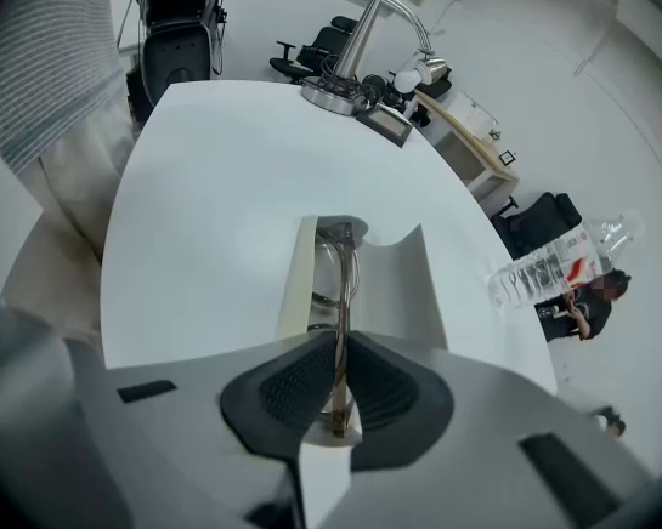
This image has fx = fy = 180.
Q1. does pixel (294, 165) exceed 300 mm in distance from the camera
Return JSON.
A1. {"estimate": false}

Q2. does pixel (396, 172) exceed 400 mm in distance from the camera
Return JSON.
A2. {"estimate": false}

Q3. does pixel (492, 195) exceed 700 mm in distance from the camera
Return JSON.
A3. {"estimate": true}

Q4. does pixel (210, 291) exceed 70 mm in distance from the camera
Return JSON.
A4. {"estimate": true}

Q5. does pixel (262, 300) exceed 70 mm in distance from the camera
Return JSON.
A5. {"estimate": true}

